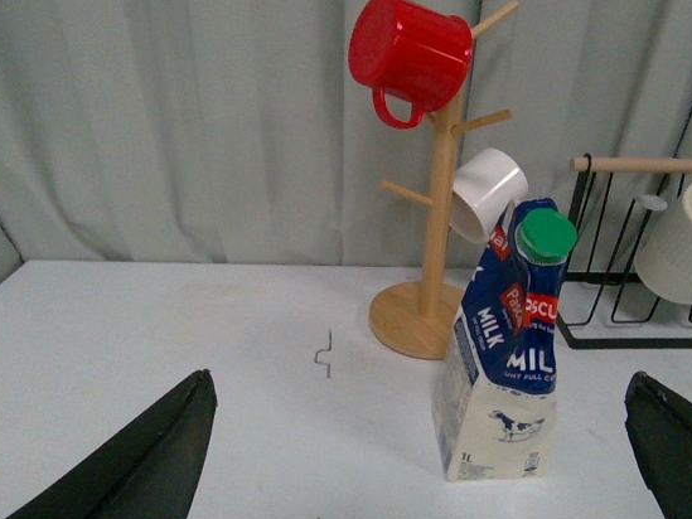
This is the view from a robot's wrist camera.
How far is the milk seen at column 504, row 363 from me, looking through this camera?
30.5 cm
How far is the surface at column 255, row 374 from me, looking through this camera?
47.1 cm
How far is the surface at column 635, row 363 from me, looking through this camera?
47.9 cm
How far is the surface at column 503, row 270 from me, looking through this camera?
33.3 cm
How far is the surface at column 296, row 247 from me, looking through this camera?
61.6 cm
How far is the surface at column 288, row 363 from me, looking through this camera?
48.4 cm
